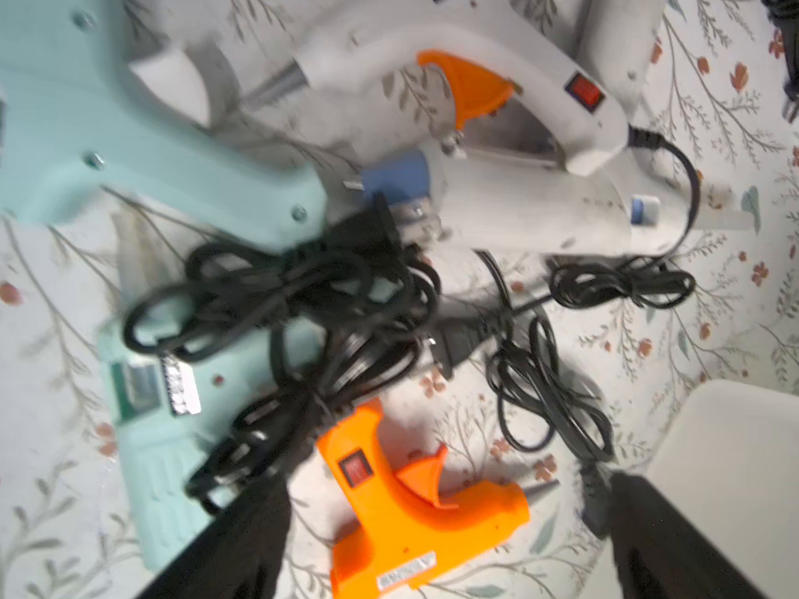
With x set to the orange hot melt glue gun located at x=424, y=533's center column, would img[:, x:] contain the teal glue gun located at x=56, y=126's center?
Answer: no
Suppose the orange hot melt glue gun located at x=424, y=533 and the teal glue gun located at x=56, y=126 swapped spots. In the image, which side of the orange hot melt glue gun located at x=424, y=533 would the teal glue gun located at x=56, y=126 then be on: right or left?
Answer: right
